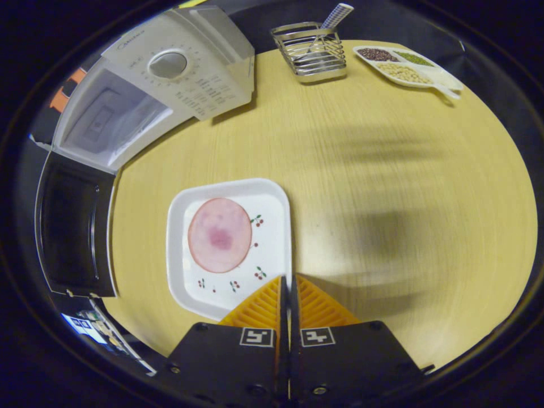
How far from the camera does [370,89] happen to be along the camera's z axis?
154 mm

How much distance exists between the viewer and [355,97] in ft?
0.526

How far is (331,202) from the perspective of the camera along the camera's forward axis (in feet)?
0.483

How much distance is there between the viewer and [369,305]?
0.113m

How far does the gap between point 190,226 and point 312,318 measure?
167 millimetres

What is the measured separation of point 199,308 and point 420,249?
0.739 feet

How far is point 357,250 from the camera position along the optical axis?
0.130m

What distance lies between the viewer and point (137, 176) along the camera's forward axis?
287 mm

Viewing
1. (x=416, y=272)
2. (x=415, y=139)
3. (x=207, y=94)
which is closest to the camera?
(x=416, y=272)

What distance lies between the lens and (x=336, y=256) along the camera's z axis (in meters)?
0.135

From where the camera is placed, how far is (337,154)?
15.5cm

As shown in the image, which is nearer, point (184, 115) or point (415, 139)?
point (415, 139)

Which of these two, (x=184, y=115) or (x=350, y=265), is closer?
(x=350, y=265)

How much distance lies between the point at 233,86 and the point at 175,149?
151 millimetres

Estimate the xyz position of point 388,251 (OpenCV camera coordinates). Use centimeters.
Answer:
(9.3, 4.3, 11.9)

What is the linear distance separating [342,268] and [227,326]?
102mm

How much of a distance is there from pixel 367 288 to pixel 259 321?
9.4 cm

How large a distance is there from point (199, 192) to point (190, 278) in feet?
0.372

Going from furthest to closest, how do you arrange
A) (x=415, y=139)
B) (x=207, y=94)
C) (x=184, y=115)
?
(x=184, y=115) > (x=207, y=94) > (x=415, y=139)

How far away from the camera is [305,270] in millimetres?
142

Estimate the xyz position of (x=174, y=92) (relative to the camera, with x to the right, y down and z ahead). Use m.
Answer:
(-0.118, -0.150, 0.152)

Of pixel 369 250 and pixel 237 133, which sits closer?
pixel 369 250

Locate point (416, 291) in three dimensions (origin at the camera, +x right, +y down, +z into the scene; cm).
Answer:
(12.2, 8.4, 9.8)
